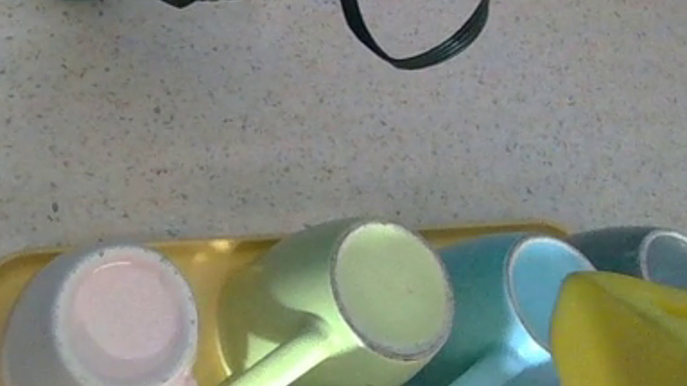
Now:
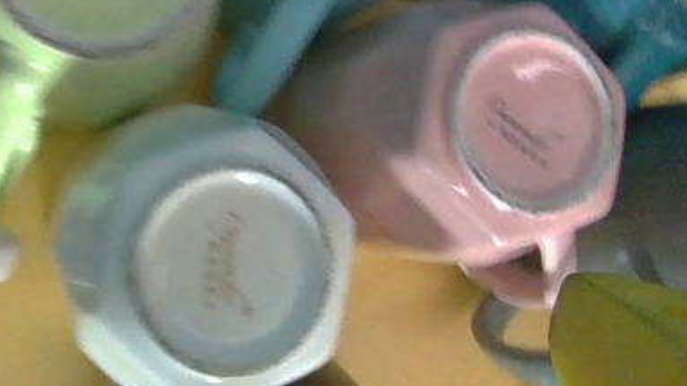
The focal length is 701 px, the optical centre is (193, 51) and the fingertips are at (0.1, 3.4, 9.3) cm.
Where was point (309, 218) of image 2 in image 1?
out of view
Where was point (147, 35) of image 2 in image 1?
[404, 350]
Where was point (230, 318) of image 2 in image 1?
out of view
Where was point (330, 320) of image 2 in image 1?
out of view
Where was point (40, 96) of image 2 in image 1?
[318, 361]
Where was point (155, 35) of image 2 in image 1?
[408, 352]
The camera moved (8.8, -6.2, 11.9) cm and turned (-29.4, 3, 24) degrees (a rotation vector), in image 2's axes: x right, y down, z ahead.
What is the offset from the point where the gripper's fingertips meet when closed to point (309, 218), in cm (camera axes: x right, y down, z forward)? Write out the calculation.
Same point in image 1: out of view, so can't triangulate
Estimated depth ≈ 15.8 cm
Right of the camera = (x - centre x) × depth / focal length = (309 - 193) × 15.8 / 701 = 2.6 cm
Down from the camera = (y - centre y) × depth / focal length = (218 - 51) × 15.8 / 701 = 3.8 cm
From the fingertips = (right, down, depth) - fingertips = (2.6, 3.8, 15.8) - (0.1, 3.4, 9.3) = (2.5, 0.4, 6.5) cm
Would closing now pinch that exact spot? no
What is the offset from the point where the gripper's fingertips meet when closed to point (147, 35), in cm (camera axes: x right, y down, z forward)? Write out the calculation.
Same point in image 1: (404, 350)
Lens distortion: small
With the camera's turn undone = (404, 350) rotated by (29.4, -3, -24) degrees = (380, -114)
Parallax in x = 380 - 147 = 233 px
Pixels from centre = 380 - 193 = 187 px
Depth = (focal length × move right - pixels from centre × move ahead) / parallax = (701 × 8.8 - 187 × 11.9) / 233 = (6168.8 - 2225.3) / 233 = 3943.5 / 233 = 16.9 cm
Right of the camera = (x - centre x) × depth / focal length = (147 - 193) × 16.9 / 701 = -1.1 cm
Down from the camera = (y - centre y) × depth / focal length = (35 - 51) × 16.9 / 701 = -0.4 cm
From the fingertips = (right, down, depth) - fingertips = (-1.1, -0.4, 16.9) - (0.1, 3.4, 9.3) = (-1.2, -3.8, 7.6) cm
Would closing now pinch that exact spot? no
